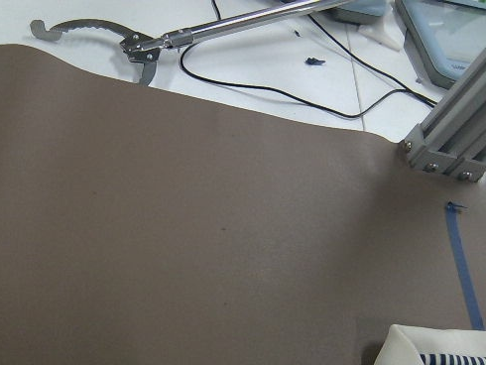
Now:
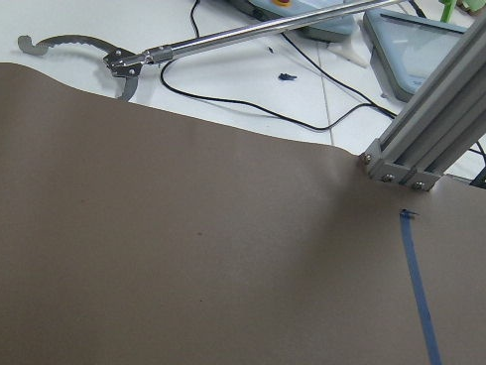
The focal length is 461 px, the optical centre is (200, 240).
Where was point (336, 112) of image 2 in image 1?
[368, 98]
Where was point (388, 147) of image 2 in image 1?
[432, 133]
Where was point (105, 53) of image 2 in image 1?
[122, 37]
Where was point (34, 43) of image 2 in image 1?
[47, 27]
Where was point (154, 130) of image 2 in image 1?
[173, 116]
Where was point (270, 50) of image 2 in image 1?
[296, 33]
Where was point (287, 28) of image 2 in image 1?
[314, 9]
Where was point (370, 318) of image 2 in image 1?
[415, 324]
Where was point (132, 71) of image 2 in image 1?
[150, 56]
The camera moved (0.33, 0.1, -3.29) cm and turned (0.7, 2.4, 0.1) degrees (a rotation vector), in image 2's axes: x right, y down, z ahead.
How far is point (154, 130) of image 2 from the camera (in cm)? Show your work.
Same point in image 1: (173, 116)
Lens distortion: small
Without the rotation = (173, 116) rotated by (-0.7, -2.4, -0.1) degrees = (153, 122)
Parallax in y = 122 − 130 = -8 px, too small to triangulate
Estimated depth ≈ 39.7 cm
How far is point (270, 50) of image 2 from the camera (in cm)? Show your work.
Same point in image 1: (296, 33)
Lens distortion: small
Without the rotation = (296, 33) rotated by (-0.7, -2.4, -0.1) degrees = (275, 41)
Parallax in y = 41 − 50 = -9 px, too small to triangulate
Estimated depth ≈ 70.2 cm
